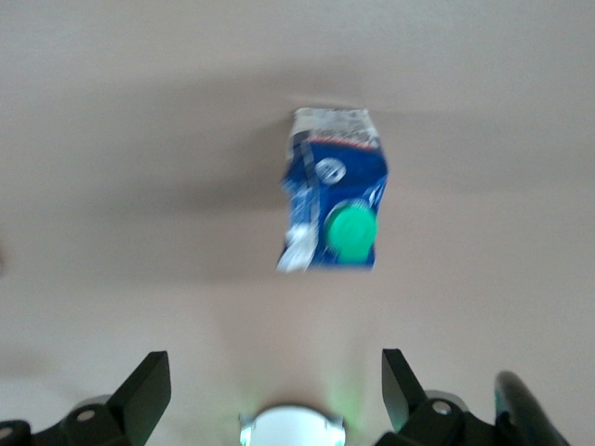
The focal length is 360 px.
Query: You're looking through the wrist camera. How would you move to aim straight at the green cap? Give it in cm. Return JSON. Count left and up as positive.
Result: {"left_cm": -4.3, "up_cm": 5.0}
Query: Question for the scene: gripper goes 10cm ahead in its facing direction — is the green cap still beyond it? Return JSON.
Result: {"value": false}
